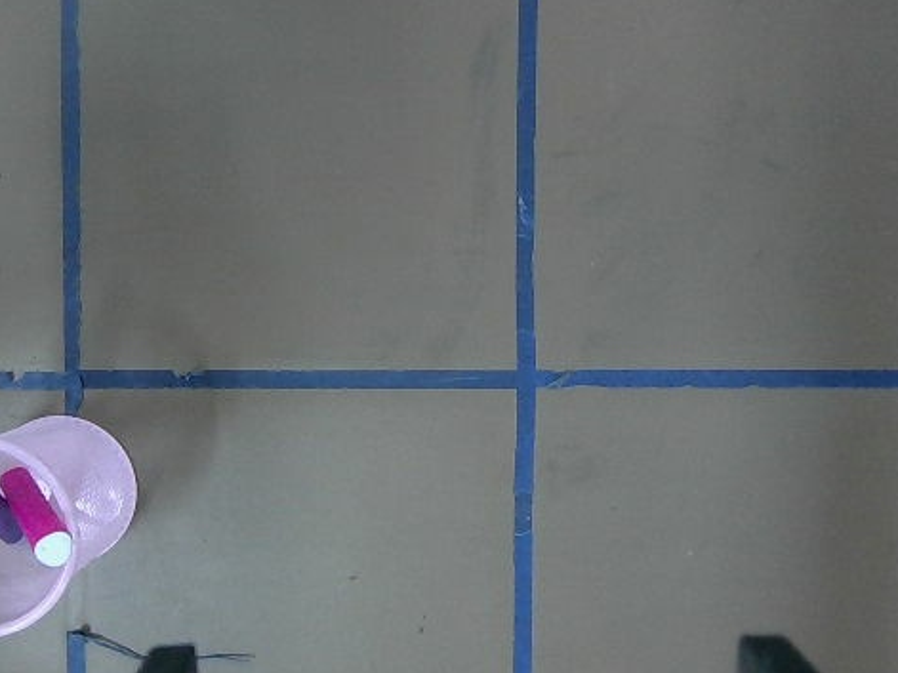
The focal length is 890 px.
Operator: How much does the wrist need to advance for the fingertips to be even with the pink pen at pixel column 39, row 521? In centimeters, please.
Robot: 22.4 cm
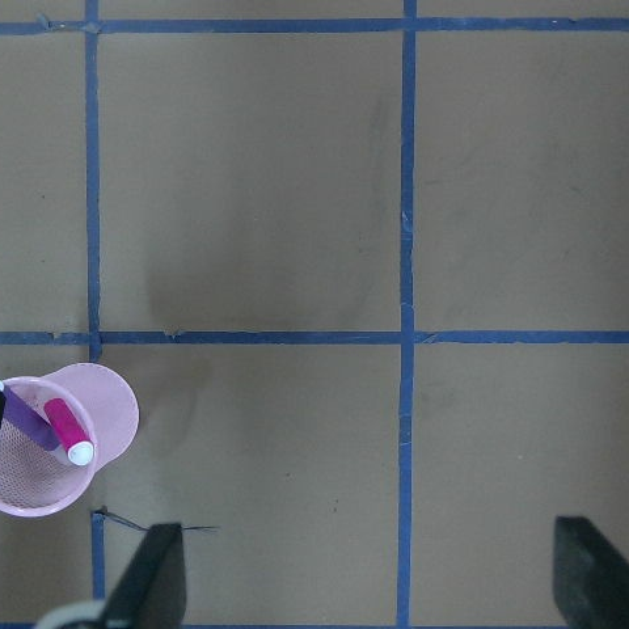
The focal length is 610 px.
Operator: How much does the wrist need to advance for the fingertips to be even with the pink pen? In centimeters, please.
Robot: 22.2 cm
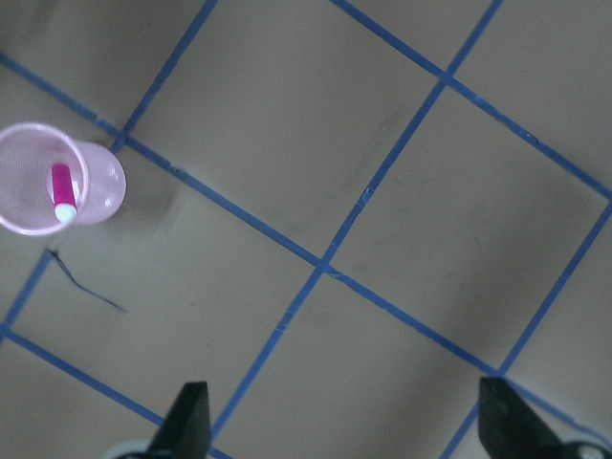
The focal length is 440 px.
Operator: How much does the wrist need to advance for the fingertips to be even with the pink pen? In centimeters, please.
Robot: 20.3 cm
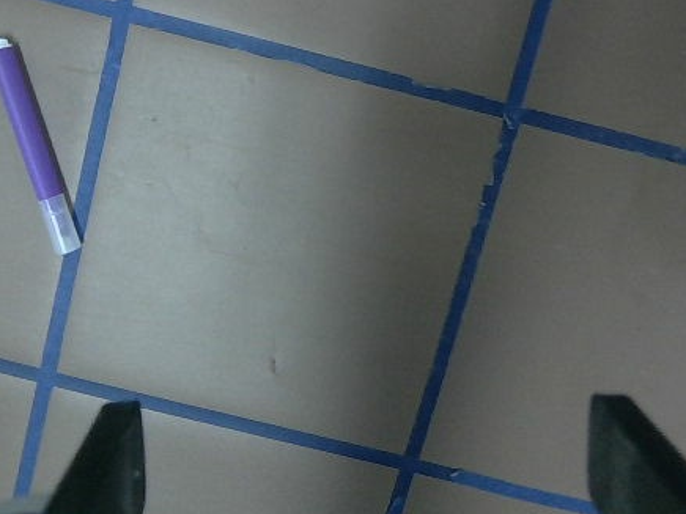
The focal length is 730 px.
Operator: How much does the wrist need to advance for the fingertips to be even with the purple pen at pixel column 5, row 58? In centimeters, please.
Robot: 27.7 cm
